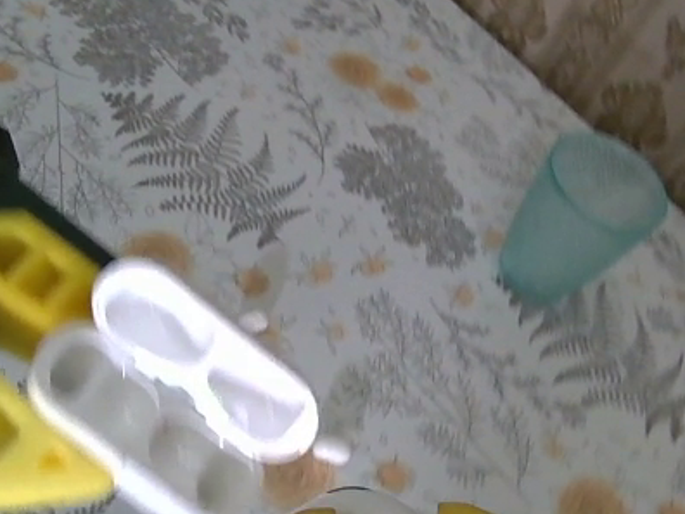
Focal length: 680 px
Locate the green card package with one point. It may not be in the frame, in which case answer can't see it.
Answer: can't see it
Depth of the surface at (459, 47) from the viewer? Use a full sentence.
Answer: The image puts the surface at (459, 47) at a depth of 23.4 in.
camera distance: the surface at (255, 213) less than the surface at (431, 507)?
Answer: Nope.
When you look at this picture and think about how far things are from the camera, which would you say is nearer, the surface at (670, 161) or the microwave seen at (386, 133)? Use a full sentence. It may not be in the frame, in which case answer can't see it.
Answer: can't see it
Farther one, the open case seen at (158, 421) or the surface at (554, 343)? Use a full sentence. It may not be in the frame, in which case answer can't see it.
Answer: Looking at the open case seen at (158, 421) and the surface at (554, 343), the one further back is the surface at (554, 343).
